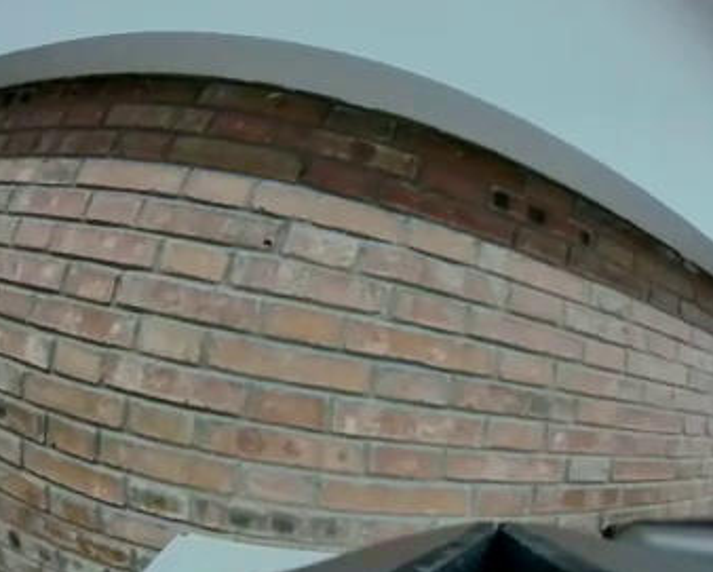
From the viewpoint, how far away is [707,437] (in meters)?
0.39

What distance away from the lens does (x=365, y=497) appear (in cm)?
40.1

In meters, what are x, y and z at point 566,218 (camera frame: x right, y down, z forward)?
(0.371, -0.146, 0.511)

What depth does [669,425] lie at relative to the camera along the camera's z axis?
0.41m

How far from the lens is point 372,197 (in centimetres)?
50.8

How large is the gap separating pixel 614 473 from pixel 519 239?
0.49 metres

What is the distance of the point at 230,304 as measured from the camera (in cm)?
46.9

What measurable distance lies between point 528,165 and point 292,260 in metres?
0.40

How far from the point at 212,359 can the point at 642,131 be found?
79.6 cm

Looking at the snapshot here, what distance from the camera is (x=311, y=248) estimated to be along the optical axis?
48.8cm

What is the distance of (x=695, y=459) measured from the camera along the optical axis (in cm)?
38.1

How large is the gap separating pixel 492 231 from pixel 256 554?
606 millimetres

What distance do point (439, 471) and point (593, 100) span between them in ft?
2.19

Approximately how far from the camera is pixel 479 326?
461mm

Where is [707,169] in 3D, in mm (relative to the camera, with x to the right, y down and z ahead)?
(705, -322, 421)

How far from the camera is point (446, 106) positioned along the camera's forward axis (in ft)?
1.44

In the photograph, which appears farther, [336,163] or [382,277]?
[336,163]

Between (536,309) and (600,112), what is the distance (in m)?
0.36

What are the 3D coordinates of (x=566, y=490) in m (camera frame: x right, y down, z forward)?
(0.342, 0.352, 0.388)

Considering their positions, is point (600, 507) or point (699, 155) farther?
point (699, 155)

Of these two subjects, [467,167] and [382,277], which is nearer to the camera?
[382,277]
